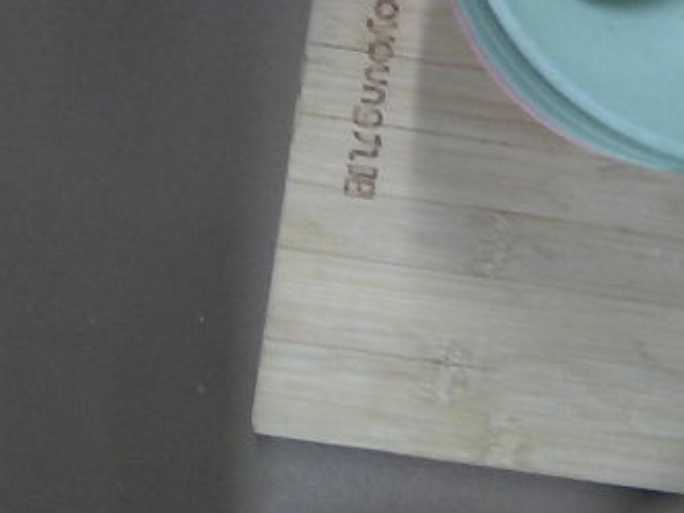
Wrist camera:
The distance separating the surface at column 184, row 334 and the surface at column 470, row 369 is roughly 9.9 cm.
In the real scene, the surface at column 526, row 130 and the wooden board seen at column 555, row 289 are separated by 5.3 cm, point to point.
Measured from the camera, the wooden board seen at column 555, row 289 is 31.0 cm away.
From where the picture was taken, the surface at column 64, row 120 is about 32.4 cm away.
